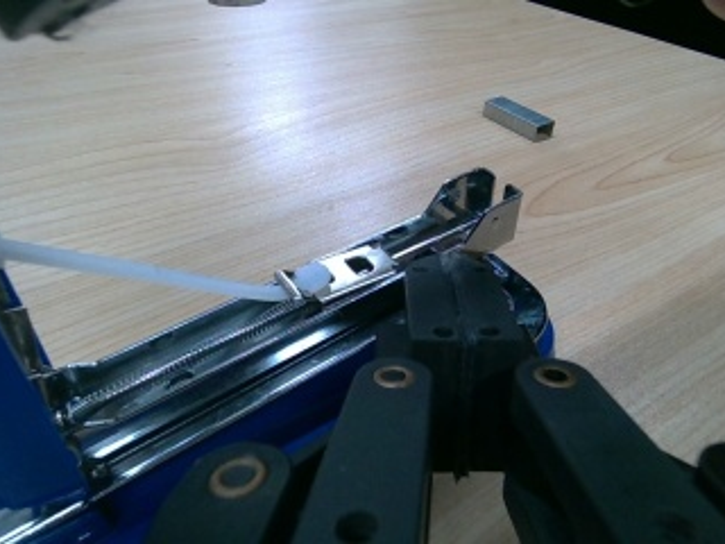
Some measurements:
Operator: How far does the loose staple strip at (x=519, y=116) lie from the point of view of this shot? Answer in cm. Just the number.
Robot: 23.1
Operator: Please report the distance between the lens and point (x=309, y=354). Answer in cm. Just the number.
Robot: 8.5
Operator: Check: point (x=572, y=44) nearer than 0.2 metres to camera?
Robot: no
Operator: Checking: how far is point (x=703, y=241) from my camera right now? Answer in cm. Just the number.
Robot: 16.8
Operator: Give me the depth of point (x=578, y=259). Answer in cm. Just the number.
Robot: 16.0
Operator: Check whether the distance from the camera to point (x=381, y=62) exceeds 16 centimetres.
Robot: yes
